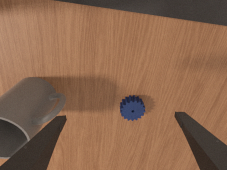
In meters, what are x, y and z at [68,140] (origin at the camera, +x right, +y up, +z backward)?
(-0.106, -0.131, -0.352)

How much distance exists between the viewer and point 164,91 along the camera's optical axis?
296 millimetres

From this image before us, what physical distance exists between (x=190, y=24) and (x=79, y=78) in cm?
21.6

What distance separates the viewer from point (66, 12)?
8.93 inches

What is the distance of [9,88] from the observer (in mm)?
285

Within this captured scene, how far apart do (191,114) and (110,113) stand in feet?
0.60

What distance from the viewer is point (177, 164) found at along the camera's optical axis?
0.41 metres

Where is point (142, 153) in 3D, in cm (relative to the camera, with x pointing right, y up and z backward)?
(7.7, -18.0, -38.2)

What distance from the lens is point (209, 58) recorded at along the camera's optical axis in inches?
10.42

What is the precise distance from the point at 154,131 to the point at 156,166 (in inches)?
5.34

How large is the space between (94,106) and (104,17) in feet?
0.57

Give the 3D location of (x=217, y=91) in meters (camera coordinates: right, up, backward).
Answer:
(0.219, -0.013, -0.298)

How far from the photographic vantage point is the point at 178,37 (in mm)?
246

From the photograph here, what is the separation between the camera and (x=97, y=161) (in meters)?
0.39

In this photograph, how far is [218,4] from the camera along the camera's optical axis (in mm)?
1031

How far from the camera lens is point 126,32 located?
0.24m

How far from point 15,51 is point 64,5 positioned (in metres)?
0.12

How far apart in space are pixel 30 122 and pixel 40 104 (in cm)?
3.7
